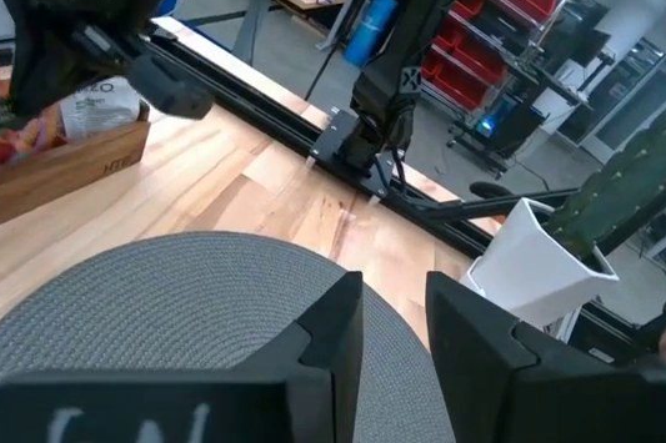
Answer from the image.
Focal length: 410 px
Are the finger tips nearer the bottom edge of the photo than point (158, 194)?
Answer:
yes
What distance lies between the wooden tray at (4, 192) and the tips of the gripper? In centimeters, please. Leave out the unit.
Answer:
31.0
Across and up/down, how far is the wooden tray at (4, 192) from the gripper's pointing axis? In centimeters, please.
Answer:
left 25.8; down 2.0
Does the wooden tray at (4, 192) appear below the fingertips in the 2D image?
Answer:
no
